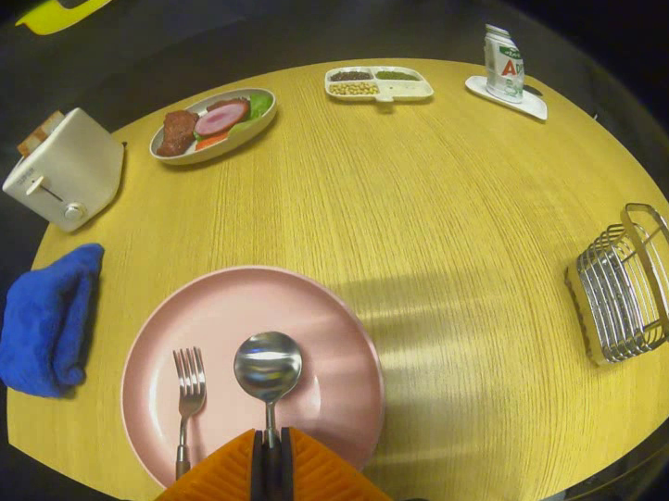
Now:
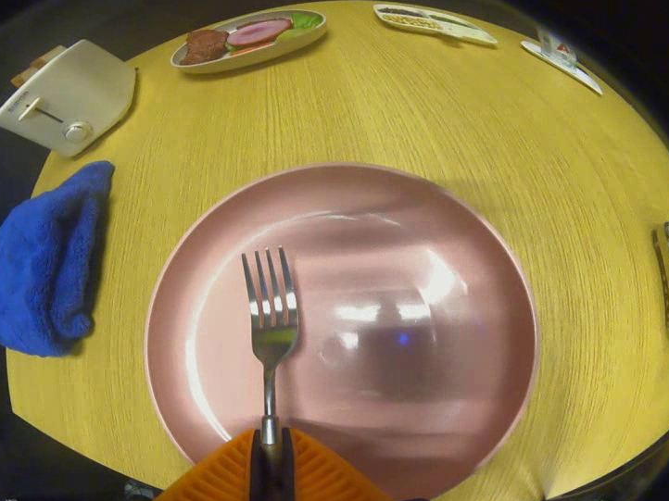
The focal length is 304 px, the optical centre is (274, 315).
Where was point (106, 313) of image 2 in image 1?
[95, 368]
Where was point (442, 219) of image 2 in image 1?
[318, 303]
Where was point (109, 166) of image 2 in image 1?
[100, 248]
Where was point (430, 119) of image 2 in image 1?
[338, 211]
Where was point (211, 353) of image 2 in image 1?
[167, 398]
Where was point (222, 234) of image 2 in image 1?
[177, 315]
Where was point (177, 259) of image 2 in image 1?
[144, 333]
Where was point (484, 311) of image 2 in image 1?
[352, 367]
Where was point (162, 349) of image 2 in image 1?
[133, 394]
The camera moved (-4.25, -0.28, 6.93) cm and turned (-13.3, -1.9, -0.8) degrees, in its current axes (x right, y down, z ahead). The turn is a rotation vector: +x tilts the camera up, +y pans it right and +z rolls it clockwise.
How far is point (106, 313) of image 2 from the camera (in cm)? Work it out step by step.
Same point in image 1: (95, 368)
Lens distortion: too large to triangulate
Depth by eye ≈ 21.5 cm
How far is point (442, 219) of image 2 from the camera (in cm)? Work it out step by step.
Same point in image 1: (318, 303)
Lens distortion: too large to triangulate
Depth by eye ≈ 11.9 cm
